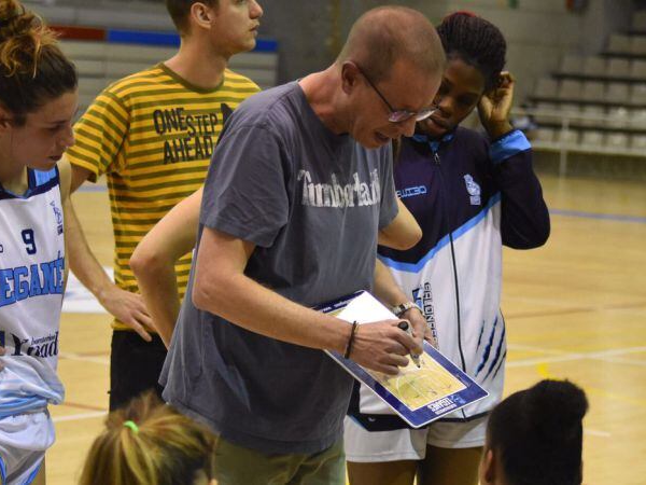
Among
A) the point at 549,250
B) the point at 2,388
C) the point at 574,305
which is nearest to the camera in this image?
the point at 2,388

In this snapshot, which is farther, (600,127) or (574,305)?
(600,127)

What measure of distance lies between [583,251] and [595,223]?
2391mm

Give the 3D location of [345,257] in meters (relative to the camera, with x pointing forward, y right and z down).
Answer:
(2.55, 0.04, 0.03)

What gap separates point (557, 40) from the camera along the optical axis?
79.6 ft

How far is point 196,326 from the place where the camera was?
8.35ft

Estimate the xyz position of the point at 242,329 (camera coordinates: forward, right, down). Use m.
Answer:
(2.49, -0.15, 0.16)

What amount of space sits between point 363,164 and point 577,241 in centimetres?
1121

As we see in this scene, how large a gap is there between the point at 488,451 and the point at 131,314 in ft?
4.02

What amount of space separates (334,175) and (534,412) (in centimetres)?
59

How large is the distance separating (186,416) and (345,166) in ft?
1.81

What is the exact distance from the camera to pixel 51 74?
8.63 feet

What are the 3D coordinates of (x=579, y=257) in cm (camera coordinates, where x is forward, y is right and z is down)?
(1243, 237, 13)

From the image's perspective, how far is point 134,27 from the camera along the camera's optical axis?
2190 centimetres

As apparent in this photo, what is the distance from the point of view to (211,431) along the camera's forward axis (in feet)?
8.18

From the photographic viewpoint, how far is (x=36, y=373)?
271 cm

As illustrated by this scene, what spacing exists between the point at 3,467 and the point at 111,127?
4.10 feet

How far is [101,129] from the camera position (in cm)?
363

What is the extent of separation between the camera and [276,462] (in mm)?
2593

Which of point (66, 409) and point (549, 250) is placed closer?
point (66, 409)

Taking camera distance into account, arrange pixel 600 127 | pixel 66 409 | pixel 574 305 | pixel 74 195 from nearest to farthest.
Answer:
pixel 66 409, pixel 574 305, pixel 74 195, pixel 600 127

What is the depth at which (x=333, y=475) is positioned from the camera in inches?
108
